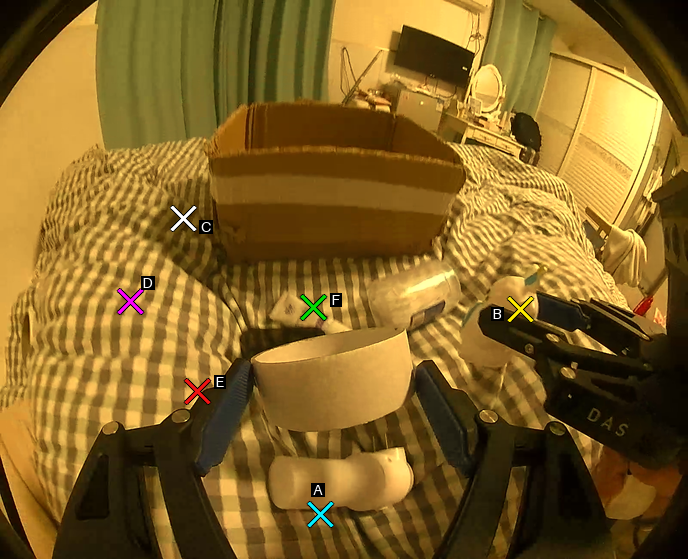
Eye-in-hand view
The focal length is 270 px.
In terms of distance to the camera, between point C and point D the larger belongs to point C.
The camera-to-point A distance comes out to 129 mm.
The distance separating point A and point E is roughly 114 mm.
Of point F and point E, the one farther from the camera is point F.
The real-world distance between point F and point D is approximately 180 mm.
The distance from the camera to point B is 127 mm.
